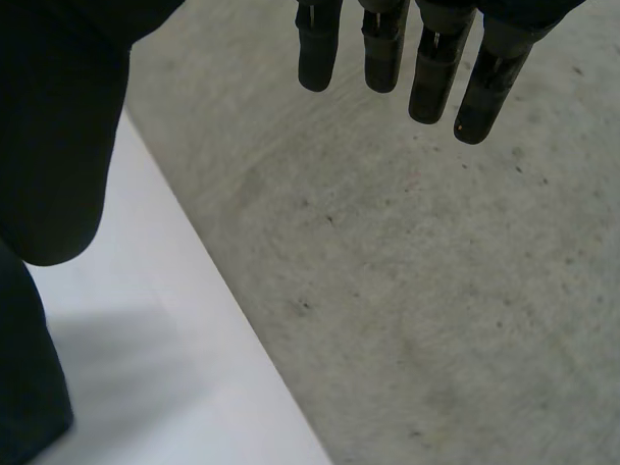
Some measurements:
The photo places point 608,20 at a depth of 48.3 centimetres.
Seen from the camera, point 619,178 lies at a depth of 46.1 centimetres.
Depth-wise, of point 520,125 and point 222,191, the nearer is point 520,125.
The distance from the camera to point 416,207 is 51.0 centimetres.
From where the picture was taken, point 363,115 is about 53.9 centimetres away.
Point 501,402 has a depth from the camera of 46.4 centimetres.
